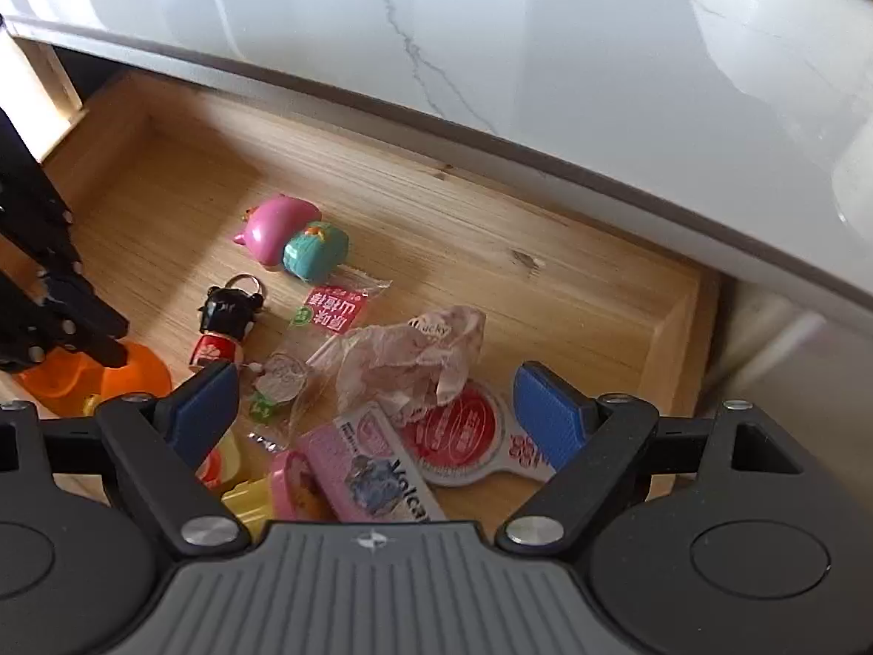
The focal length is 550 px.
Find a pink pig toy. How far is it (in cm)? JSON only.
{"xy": [278, 217], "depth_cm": 33.0}
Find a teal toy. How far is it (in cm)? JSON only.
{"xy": [319, 247], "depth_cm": 32.0}
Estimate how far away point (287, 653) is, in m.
0.038
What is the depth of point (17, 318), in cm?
20.1
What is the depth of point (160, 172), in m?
0.388
